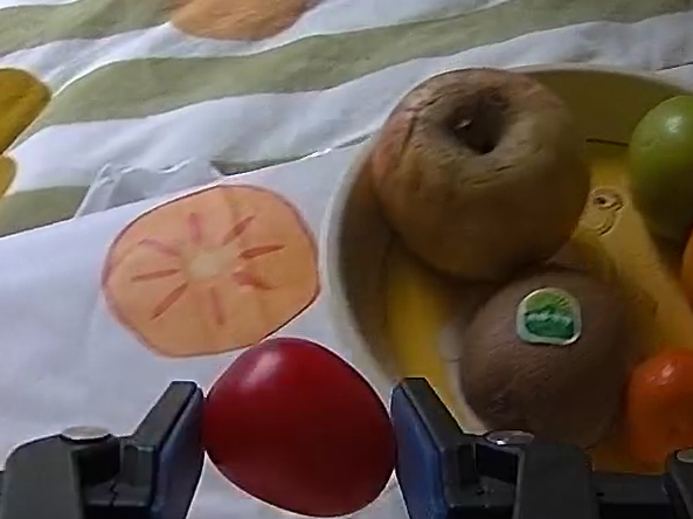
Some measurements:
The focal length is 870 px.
Prompt: If the wrist rolled 180 degrees so the camera is upside down, would the wrinkled brown apple show up to the left or right of the smaller green fruit @ <692, 151>?
A) right
B) left
Response: A

Prompt: If image x increased to the left instead, would the x of the wrinkled brown apple minus the x of the smaller green fruit @ <692, 151> be positive or negative?
A) positive
B) negative
Response: A

Prompt: In pixel coordinates, is x of the brown kiwi minus x of the red fruit @ <300, 428> negative or positive?
A) negative
B) positive
Response: B

Prompt: To bring the brown kiwi into the middle of the view after focusing on the red fruit @ <300, 428>, should I tell the operator to pan right or left?
A) right
B) left
Response: A

Prompt: Suppose one were moved onto the camera's line of sight to the other, both keeping their distances. Which of the smaller green fruit @ <692, 151> or the red fruit @ <300, 428> would do the blocking?
A) the smaller green fruit
B) the red fruit
Response: B

Prompt: In a NumPy image array indexed as img[row, col] with row 0 at the top, is the row index of the wrinkled brown apple larger than that of the red fruit @ <300, 428>?
A) yes
B) no
Response: B

